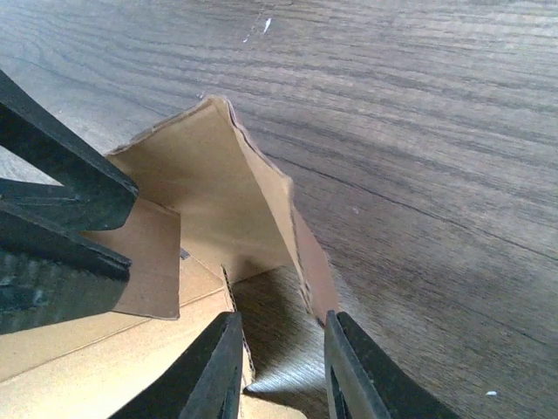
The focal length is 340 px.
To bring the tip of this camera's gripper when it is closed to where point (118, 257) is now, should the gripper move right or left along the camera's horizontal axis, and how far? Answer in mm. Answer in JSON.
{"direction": "left", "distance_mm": 37}

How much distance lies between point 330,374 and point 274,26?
0.210 metres

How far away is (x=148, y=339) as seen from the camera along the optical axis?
0.586ft

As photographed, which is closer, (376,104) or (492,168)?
(492,168)

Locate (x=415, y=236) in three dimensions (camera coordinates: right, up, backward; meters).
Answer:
(0.060, -0.012, -0.147)

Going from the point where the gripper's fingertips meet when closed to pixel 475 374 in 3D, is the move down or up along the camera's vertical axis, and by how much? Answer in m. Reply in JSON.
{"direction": "down", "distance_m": 0.026}

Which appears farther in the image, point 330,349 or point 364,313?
point 364,313

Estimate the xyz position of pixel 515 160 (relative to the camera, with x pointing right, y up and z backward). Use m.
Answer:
(0.100, 0.021, -0.141)

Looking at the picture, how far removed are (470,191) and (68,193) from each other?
14.9 centimetres

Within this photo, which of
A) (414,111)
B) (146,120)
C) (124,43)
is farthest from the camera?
(124,43)

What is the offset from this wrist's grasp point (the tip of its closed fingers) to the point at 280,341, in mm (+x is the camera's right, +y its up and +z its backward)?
(0, -26, -60)

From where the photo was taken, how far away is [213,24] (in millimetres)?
244

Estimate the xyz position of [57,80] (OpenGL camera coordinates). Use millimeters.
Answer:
(-197, 116, -302)

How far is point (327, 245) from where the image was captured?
0.161 meters

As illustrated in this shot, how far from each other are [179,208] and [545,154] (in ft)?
0.488

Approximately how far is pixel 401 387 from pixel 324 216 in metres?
0.112

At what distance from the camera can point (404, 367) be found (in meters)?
0.133

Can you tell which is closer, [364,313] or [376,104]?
[364,313]

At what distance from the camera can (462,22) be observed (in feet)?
0.559

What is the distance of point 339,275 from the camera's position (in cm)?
15.4

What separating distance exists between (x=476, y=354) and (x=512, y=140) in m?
0.090

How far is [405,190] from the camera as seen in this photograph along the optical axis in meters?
0.155

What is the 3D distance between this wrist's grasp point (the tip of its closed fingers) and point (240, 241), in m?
0.060

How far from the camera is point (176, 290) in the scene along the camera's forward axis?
0.371 ft

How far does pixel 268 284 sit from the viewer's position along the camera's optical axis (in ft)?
0.544

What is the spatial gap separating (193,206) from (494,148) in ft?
0.425

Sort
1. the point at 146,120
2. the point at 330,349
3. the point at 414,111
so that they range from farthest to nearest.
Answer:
the point at 146,120 > the point at 414,111 > the point at 330,349
